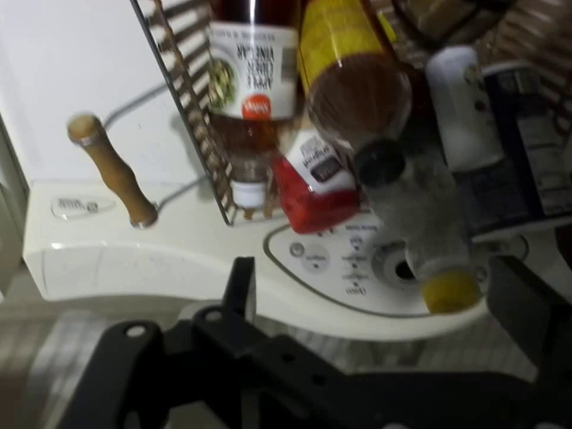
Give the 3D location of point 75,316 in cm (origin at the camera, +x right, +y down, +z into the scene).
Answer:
(-37.0, 18.0, 77.4)

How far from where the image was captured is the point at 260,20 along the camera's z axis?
30.6cm

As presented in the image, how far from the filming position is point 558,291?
3.026ft

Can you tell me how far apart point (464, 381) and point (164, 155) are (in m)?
0.440

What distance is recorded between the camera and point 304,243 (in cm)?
51.7

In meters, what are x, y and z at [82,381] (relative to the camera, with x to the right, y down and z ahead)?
(-0.043, 0.035, 0.093)

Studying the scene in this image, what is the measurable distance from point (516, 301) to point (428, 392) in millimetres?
67

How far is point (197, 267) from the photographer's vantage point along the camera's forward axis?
507 mm

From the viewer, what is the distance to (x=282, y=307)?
0.524m

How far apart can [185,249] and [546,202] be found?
355 millimetres

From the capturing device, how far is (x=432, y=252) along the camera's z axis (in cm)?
29.4

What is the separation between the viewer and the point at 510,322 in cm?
14.4

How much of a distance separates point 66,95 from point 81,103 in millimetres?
15

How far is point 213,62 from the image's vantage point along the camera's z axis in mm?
333

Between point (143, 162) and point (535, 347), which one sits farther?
point (143, 162)

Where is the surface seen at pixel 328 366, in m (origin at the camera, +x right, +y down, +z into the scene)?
(0.009, 0.031, 0.090)

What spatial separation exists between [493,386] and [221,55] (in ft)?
0.958

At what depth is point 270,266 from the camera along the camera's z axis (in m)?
0.509

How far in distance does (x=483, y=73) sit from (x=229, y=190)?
238mm

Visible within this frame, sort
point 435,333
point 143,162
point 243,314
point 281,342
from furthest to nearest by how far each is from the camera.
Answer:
1. point 435,333
2. point 143,162
3. point 243,314
4. point 281,342

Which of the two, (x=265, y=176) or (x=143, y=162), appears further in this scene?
(x=143, y=162)

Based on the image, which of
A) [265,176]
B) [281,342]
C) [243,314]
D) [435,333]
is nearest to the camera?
[281,342]

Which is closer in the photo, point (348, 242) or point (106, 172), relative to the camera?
point (106, 172)
